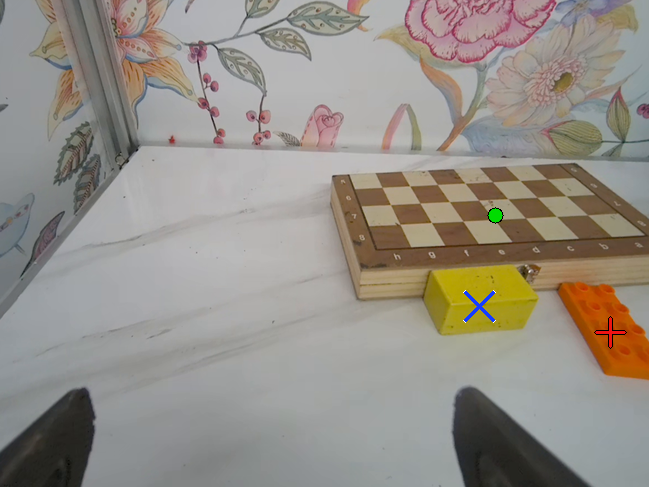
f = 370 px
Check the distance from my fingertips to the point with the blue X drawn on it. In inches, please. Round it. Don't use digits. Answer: eight inches
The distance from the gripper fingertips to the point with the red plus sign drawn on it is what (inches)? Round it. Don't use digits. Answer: ten inches
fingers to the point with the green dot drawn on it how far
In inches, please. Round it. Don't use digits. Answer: eleven inches
